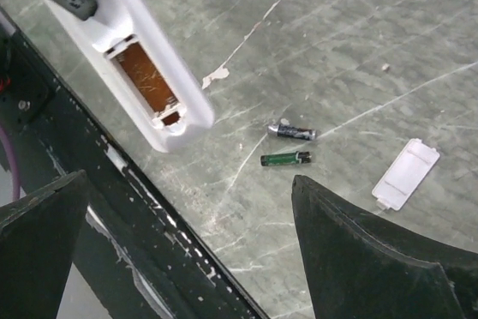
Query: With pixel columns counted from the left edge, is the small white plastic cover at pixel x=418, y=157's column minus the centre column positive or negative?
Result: Positive
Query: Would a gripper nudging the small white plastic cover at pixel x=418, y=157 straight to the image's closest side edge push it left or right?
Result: Right
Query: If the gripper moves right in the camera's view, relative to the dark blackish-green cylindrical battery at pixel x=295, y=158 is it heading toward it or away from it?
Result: Toward it
